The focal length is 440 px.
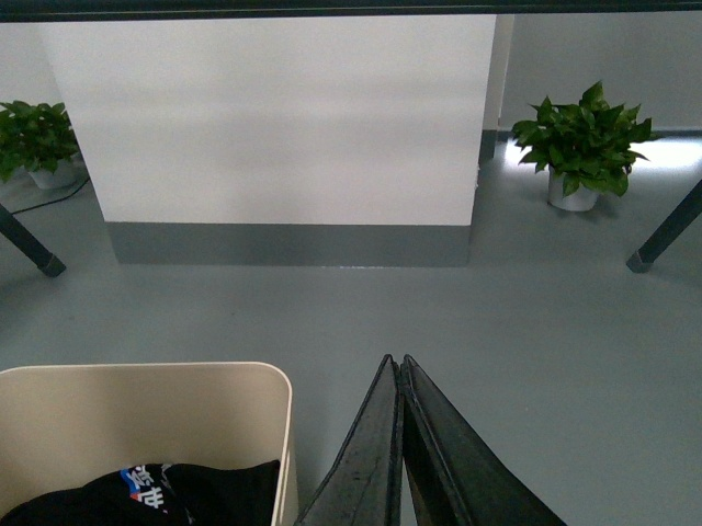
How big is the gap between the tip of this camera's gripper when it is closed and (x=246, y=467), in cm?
57.8

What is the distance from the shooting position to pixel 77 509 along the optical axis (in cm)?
53.1

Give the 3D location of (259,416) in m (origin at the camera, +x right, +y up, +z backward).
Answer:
(-0.115, -0.185, -0.542)

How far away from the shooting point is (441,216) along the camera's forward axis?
3.397ft

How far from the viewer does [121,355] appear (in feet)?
2.810

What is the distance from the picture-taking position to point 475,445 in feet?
0.231

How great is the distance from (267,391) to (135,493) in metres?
0.253

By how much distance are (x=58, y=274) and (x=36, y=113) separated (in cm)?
76.4

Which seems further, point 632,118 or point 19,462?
point 632,118

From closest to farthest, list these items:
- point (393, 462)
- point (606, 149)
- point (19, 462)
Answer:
point (393, 462) → point (19, 462) → point (606, 149)

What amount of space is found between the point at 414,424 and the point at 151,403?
0.535m

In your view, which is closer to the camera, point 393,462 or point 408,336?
point 393,462

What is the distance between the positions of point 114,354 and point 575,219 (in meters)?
1.315

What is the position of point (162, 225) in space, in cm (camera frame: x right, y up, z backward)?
(-47.0, 10.7, -108.4)

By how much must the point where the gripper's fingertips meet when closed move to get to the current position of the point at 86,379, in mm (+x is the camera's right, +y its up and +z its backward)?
(-317, -108, -405)

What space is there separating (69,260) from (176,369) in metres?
0.906

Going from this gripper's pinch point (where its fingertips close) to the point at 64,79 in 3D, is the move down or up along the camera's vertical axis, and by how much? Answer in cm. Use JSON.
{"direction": "up", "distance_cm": 41.4}

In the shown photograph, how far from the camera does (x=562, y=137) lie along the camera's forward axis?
1.274 meters

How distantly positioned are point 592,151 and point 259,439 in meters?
1.219

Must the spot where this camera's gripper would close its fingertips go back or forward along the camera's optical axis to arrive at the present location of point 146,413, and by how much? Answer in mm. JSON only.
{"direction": "forward", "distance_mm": 438}

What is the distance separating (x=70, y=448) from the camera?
0.561m

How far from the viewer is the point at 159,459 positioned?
58.8 cm

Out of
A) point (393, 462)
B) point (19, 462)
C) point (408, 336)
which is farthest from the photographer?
point (408, 336)

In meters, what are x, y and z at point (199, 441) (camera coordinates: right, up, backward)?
(-0.200, -0.227, -0.569)

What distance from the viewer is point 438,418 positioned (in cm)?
7.6

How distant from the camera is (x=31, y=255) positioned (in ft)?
3.425
